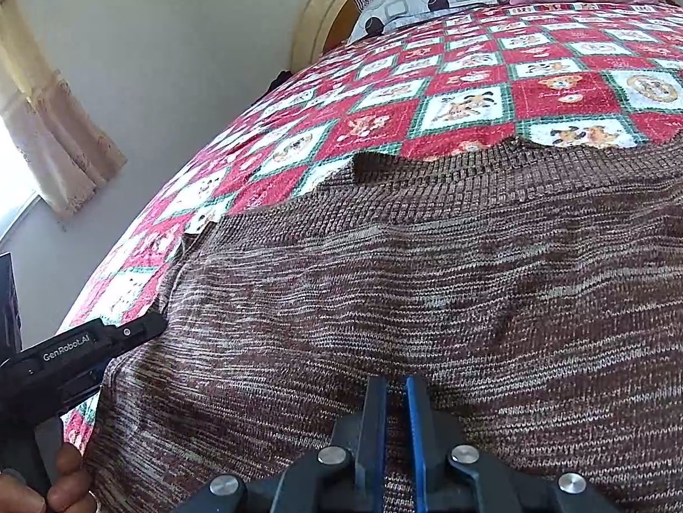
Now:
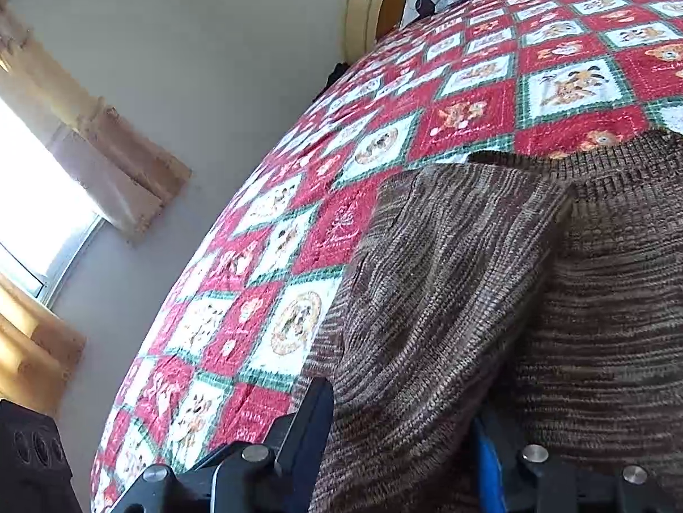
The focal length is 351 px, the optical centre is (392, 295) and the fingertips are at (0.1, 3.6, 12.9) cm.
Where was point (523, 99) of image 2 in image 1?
[419, 115]
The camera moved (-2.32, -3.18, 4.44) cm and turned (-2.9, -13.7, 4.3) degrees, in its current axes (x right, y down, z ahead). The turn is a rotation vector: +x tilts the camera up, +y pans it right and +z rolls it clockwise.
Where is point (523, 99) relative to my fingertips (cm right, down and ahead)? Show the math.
Same point in image 1: (419, 115)
Lens distortion: too large to triangulate
Estimated depth ≈ 23.3 cm
Right of the camera ≈ 10.5 cm
Down from the camera ≈ -15.7 cm
Offset = (right, down, depth) - fingertips = (10.5, -15.7, 23.3) - (0.1, 3.6, 12.9) = (10.4, -19.3, 10.4) cm
If I closed now, would that point be between the fingertips? no
